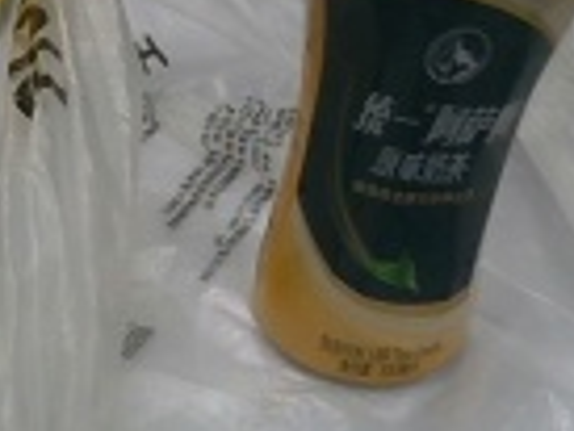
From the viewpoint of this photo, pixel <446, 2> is seven inches away.
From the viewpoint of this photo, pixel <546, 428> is ten inches away.
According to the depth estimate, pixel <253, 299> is ten inches from the camera.
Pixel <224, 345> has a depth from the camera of ten inches.
